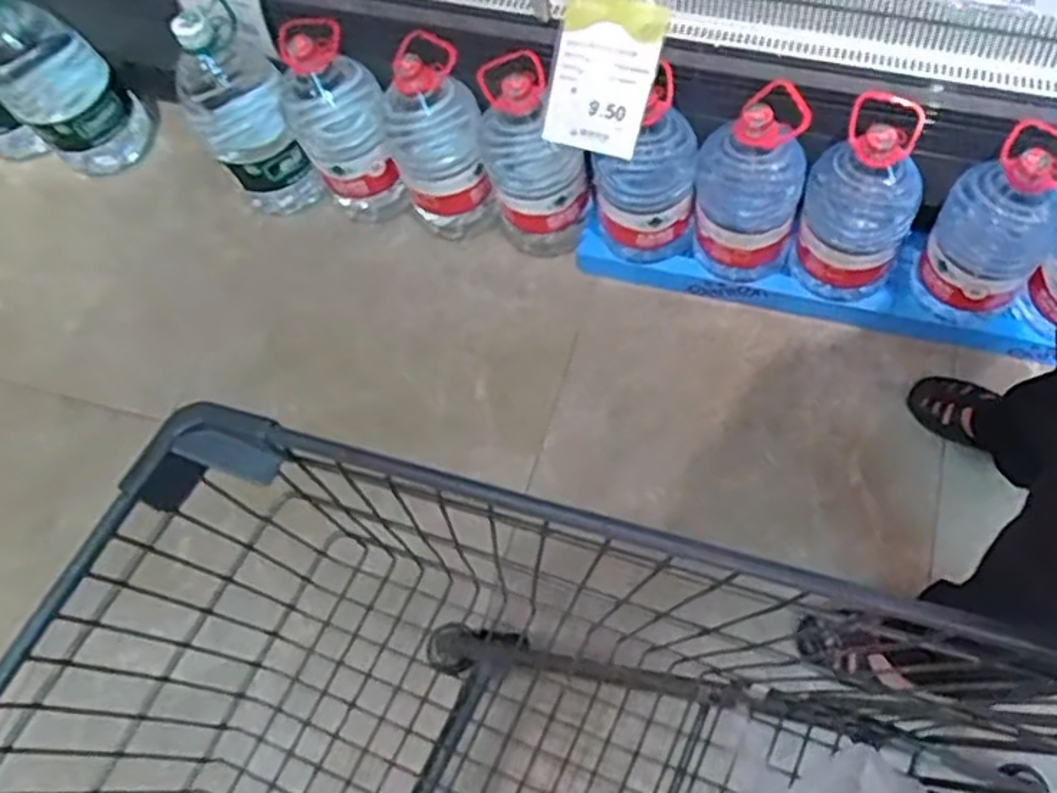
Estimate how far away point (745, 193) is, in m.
1.189
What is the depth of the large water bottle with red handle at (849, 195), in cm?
122.1
